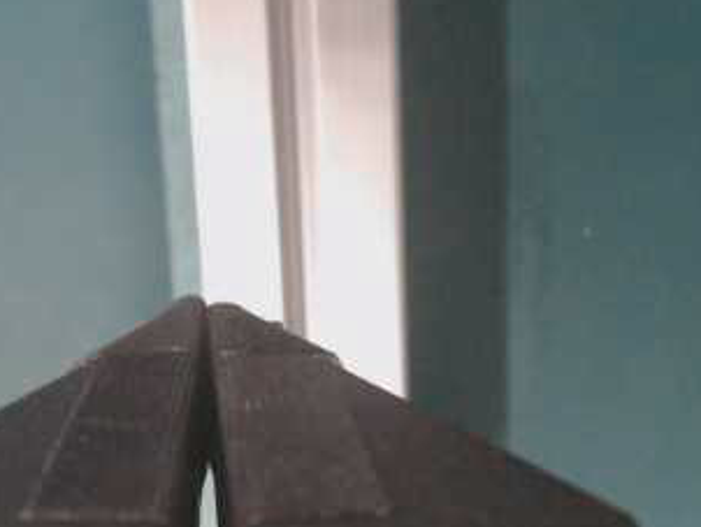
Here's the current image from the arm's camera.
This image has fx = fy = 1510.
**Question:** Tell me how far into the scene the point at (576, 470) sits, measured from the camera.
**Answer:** Roughly 28.0 centimeters from the viewpoint.

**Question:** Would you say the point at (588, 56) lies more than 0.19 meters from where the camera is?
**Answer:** Yes

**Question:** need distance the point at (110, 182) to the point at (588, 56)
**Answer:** My estimate is 8.4 centimeters.

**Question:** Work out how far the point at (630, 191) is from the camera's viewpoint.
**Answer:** 26.4 centimeters or so.

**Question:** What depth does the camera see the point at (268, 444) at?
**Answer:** Close to 10.7 centimeters.

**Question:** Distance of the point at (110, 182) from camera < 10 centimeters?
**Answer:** No

